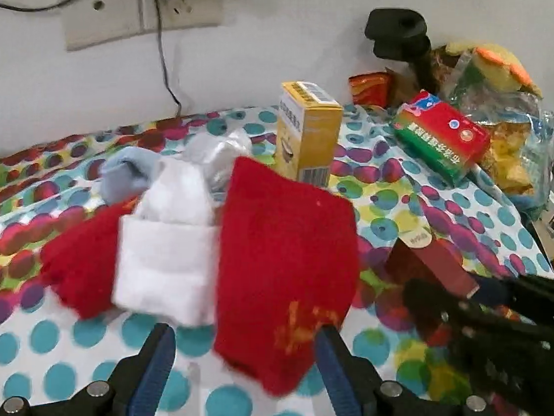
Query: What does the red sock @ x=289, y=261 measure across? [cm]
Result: I'd say 6.4 cm.
